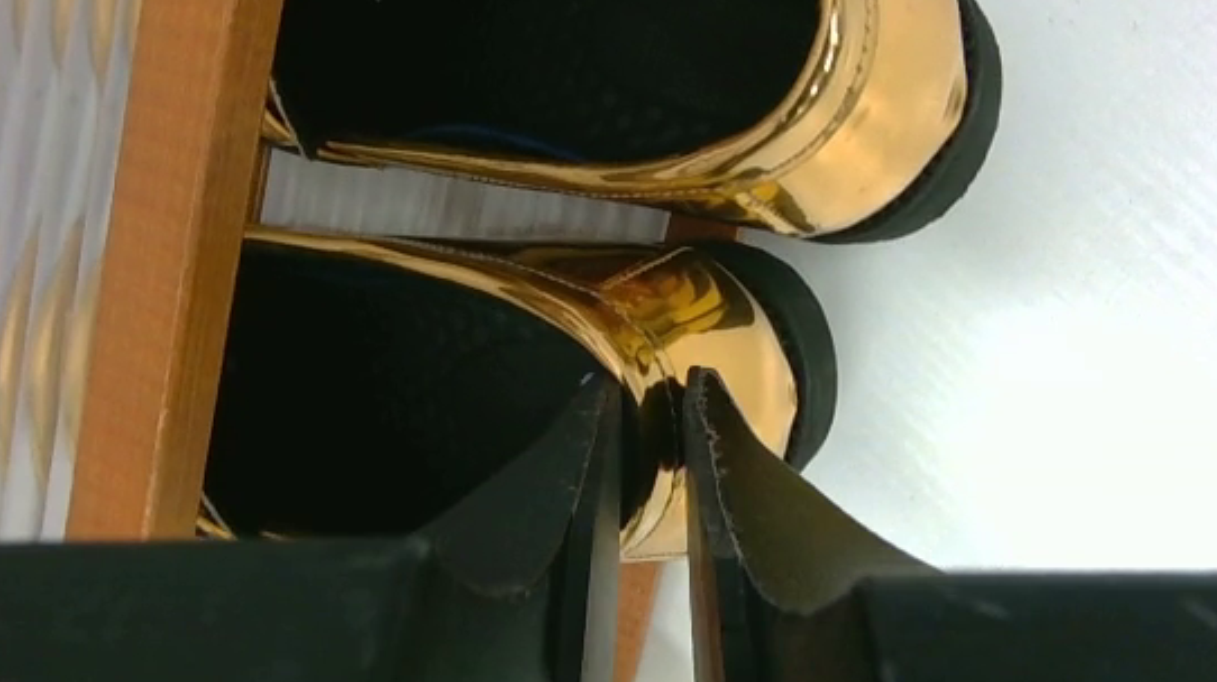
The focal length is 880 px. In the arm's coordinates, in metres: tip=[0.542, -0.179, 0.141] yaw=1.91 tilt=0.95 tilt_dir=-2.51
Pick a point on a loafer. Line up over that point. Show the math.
Loafer: at (573, 5)
Going straight down, the gripper lands at: (652, 394)
Gap right in the picture ≈ -0.038 m
Gap up in the picture ≈ 0.085 m
Picture right, in the arm's axes = (cos(yaw), sin(yaw)) = (cos(1.91), sin(1.91)) = (-0.333, 0.943)
Picture up, in the arm's axes = (-sin(yaw), cos(yaw)) = (-0.943, -0.333)
Move = gap right × picture right + gap up × picture up = -0.038 × (-0.333, 0.943) + 0.085 × (-0.943, -0.333) = (-0.068, -0.064) m
Goal = tip + move = (0.542, -0.179) + (-0.068, -0.064) = (0.474, -0.243) m
Length of the move = √((-0.068)² + (-0.064)²) = 0.093 m
Lined up before moving (within 0.02 m)? 0.093 ≥ 0.02, so no
